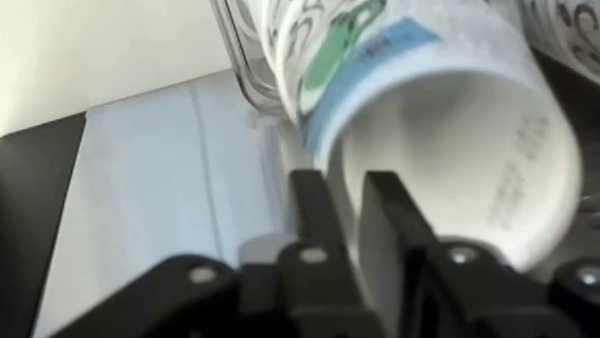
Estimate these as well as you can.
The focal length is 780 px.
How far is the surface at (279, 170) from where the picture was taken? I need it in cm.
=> 39.4
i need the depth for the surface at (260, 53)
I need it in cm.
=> 40.2
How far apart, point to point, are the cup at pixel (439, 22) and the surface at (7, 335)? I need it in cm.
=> 20.2
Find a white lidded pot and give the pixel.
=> no white lidded pot in view
